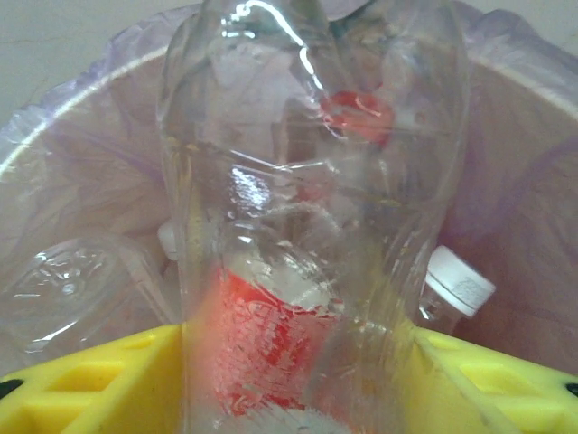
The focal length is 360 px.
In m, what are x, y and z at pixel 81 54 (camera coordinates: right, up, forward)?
(-0.301, 0.237, 0.515)

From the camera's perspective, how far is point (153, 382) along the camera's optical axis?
0.238 ft

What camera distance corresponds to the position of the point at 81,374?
0.07 meters

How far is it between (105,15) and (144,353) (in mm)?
599

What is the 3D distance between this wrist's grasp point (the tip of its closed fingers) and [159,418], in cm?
3.5

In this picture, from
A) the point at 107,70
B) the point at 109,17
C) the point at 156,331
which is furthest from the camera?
the point at 109,17

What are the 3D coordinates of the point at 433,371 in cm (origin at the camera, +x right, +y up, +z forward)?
(3.0, -3.1, 7.1)

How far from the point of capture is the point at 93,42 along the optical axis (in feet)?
1.69

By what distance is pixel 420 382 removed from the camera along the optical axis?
0.254 ft

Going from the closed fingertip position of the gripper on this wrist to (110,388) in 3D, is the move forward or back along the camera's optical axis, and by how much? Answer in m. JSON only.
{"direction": "back", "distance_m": 0.032}

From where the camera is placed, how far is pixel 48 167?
0.14 m

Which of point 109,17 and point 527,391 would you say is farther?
point 109,17

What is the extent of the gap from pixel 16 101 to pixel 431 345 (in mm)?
655

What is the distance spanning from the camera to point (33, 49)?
535 millimetres

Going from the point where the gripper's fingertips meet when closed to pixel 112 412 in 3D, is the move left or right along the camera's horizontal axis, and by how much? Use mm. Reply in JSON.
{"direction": "left", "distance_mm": 30}

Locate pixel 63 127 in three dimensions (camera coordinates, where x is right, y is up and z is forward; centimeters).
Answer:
(-8.5, 3.4, 13.4)

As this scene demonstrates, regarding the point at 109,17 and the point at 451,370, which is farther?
the point at 109,17

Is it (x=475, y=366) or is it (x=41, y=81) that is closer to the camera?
(x=475, y=366)

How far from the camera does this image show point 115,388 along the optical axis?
6.2 cm

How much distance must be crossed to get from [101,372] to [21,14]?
70.3 centimetres

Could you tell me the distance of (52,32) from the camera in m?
0.53

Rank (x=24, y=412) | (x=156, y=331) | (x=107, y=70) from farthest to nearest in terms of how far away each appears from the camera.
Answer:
(x=107, y=70) → (x=156, y=331) → (x=24, y=412)

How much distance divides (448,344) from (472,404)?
2.3cm

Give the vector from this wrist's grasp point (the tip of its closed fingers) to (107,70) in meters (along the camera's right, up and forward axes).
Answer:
(-0.067, 0.088, 0.036)

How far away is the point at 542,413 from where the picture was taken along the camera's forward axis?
0.190ft

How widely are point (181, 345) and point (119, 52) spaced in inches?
4.27

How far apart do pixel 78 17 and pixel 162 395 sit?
2.075ft
